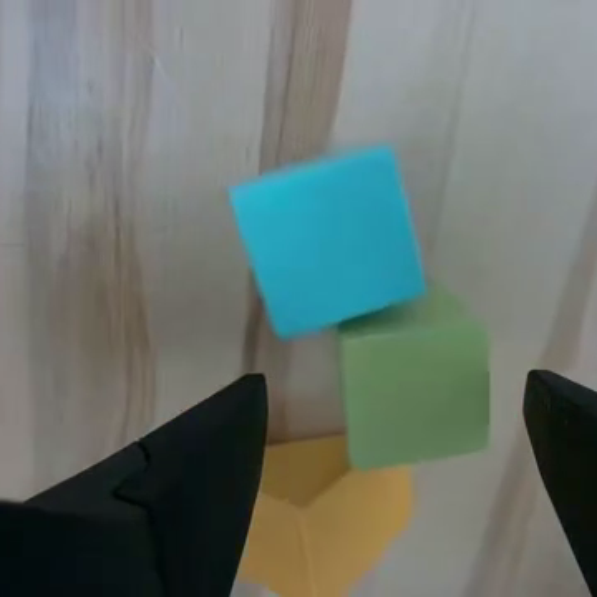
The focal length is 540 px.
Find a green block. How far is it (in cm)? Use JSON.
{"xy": [413, 350], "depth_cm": 10.1}
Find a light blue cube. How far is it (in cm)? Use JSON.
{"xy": [320, 213], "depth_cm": 9.3}
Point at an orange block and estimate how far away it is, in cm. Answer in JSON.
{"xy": [332, 511], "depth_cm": 11.9}
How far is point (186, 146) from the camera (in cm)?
11.4
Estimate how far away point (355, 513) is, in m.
0.125
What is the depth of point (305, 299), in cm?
9.7
